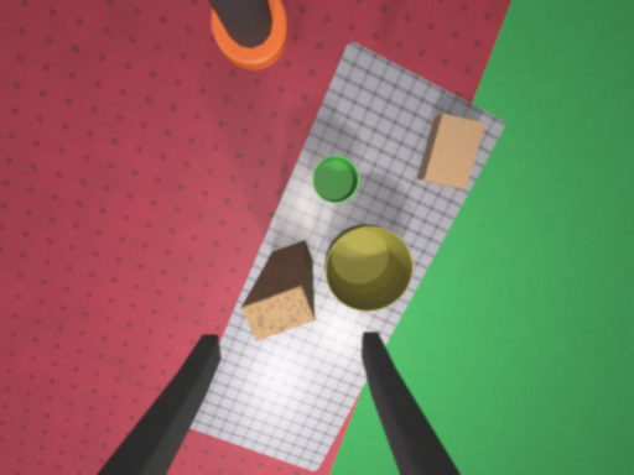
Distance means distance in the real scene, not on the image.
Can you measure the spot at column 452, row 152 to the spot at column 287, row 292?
282mm

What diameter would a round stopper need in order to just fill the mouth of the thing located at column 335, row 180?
54mm

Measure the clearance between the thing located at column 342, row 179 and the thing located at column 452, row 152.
88mm

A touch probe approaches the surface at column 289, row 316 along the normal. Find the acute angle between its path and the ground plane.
90 deg

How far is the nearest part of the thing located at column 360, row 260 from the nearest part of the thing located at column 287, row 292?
14mm

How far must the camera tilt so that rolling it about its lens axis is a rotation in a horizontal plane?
11 deg

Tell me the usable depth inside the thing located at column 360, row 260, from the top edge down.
65mm

